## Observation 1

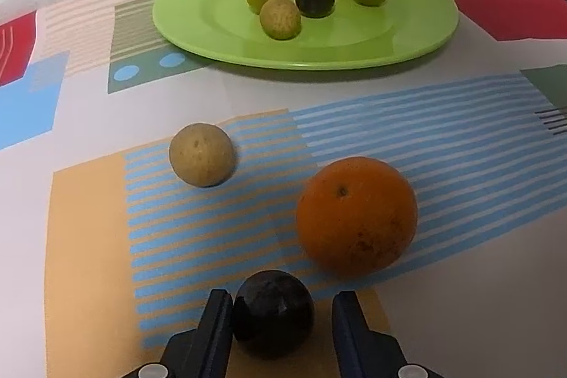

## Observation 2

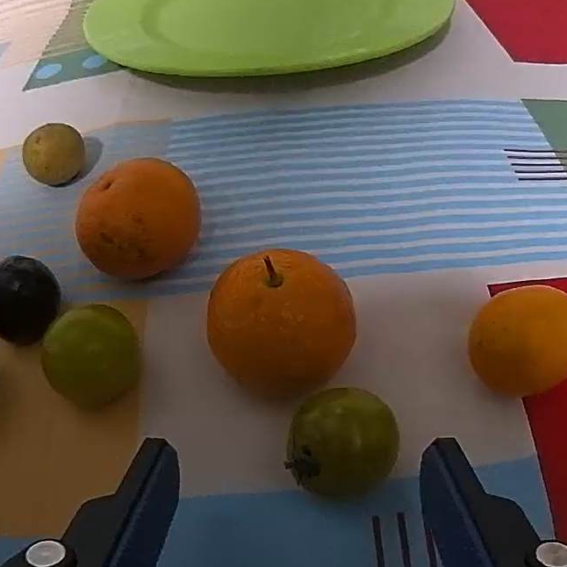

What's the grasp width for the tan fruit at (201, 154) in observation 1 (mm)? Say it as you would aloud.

twenty-seven millimetres

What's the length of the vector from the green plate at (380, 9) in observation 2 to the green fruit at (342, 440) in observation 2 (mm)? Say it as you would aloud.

two hundred fifty-nine millimetres

